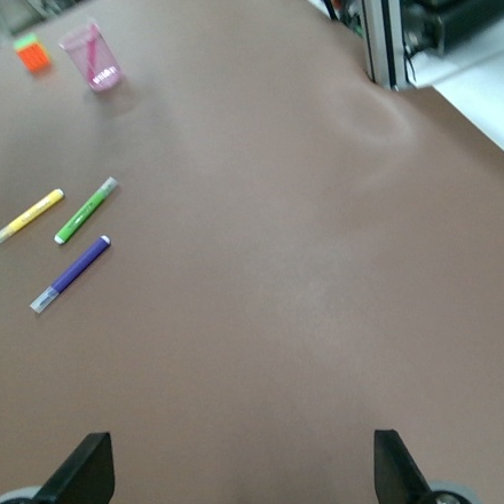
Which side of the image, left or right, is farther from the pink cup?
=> right
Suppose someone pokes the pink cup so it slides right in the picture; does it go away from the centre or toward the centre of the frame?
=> toward the centre
